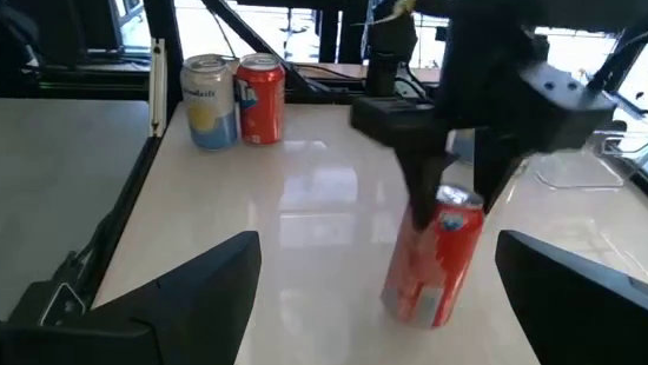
### What depth would a depth sensor at the camera report for the spot at pixel (110,277)?
(A) 395 millimeters
(B) 193 millimeters
(A)

### Depth-wise, which is further back, the spot at pixel (180,193) or the spot at pixel (352,91)?
(A) the spot at pixel (180,193)
(B) the spot at pixel (352,91)
(B)

### Report the depth value at the spot at pixel (449,332).
(A) 366 millimeters
(B) 196 millimeters
(A)

